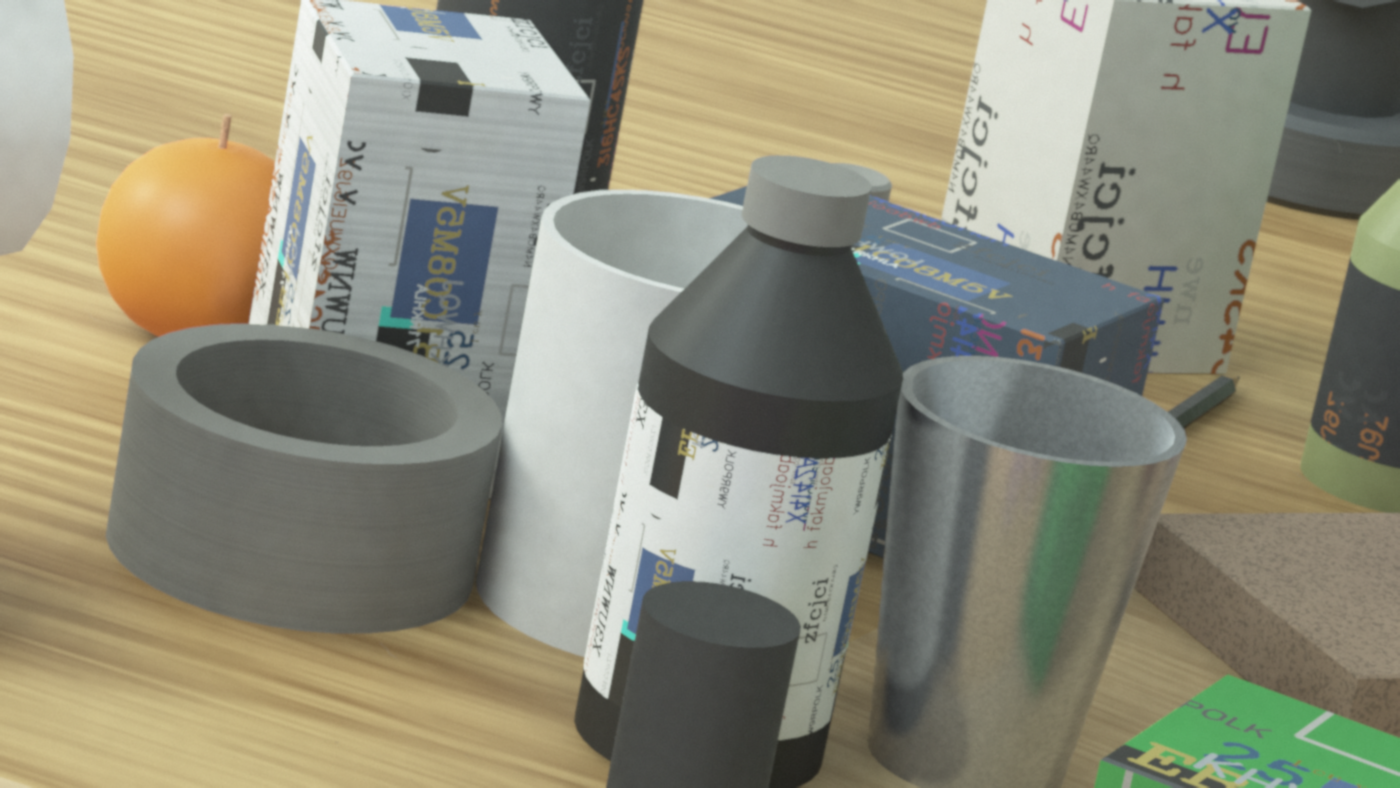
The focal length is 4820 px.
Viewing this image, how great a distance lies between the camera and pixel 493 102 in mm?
1320

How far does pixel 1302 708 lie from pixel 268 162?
0.407 meters

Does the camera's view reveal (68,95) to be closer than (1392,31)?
Yes

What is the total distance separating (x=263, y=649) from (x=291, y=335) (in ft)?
0.384

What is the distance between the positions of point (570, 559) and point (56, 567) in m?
0.135

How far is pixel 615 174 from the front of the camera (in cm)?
168.3

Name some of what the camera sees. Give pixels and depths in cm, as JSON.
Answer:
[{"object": "bottle", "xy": [757, 446], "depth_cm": 116.7}]

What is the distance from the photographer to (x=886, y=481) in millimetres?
1366

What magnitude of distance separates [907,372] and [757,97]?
597 mm

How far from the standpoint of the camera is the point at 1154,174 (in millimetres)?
1552

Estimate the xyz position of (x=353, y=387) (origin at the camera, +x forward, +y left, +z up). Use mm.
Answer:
(1320, 95, 2)

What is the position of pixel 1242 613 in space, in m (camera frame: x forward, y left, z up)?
(1.336, -0.151, -0.061)

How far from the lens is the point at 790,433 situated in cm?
116.6

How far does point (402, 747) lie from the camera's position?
119.4 cm

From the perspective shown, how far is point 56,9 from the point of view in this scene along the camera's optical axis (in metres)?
1.163

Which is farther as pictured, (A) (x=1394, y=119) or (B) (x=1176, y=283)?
(A) (x=1394, y=119)

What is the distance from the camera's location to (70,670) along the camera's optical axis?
1.201 m
